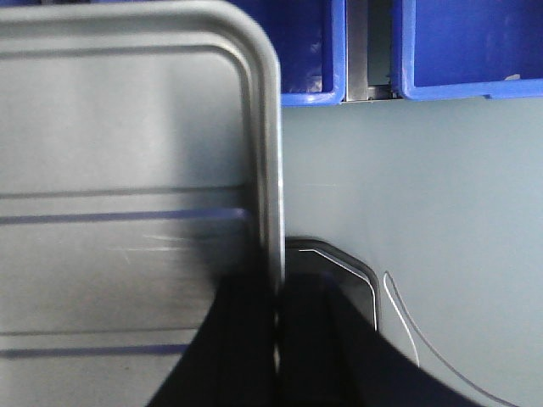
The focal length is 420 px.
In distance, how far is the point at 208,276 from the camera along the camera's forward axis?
12.5 cm

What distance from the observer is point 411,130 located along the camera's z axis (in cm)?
83.2

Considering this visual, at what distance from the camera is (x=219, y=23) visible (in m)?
0.110

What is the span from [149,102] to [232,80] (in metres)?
0.022

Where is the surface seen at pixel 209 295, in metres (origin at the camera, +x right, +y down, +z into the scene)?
(-0.018, 0.032, 0.126)

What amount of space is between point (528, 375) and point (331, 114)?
2.573ft

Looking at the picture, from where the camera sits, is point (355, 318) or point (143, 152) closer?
point (355, 318)

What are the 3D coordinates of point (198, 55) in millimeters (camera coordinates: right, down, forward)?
(-19, -35, 109)

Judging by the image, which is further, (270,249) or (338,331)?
(270,249)

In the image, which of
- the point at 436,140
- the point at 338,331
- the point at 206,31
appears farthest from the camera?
the point at 436,140

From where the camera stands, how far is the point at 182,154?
116 mm

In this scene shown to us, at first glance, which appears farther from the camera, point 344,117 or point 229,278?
point 344,117

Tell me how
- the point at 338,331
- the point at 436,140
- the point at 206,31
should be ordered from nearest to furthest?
1. the point at 338,331
2. the point at 206,31
3. the point at 436,140

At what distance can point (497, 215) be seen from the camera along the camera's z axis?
99.9 cm

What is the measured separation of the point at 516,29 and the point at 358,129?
1.018 feet

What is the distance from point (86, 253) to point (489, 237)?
3.279 feet

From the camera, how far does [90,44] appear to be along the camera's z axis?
0.115m

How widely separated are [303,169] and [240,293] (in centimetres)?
94.6

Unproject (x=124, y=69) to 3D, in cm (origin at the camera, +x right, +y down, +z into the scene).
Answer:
(-3.8, -3.1, 10.9)

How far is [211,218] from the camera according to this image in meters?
0.120

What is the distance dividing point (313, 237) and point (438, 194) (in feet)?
1.094

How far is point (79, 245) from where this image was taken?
0.122 metres

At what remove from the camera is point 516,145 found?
0.948m
